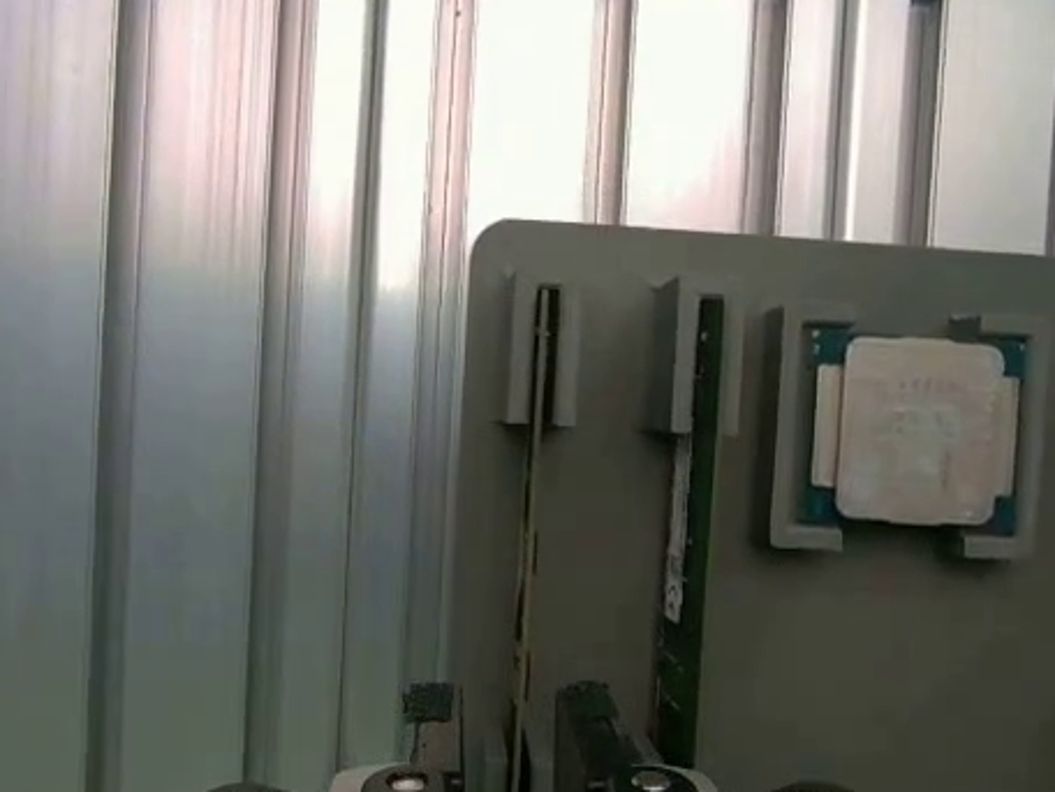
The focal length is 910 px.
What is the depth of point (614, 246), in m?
0.222
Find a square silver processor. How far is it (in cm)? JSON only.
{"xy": [919, 452], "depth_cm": 21.1}
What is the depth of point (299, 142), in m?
0.229
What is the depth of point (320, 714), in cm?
23.0
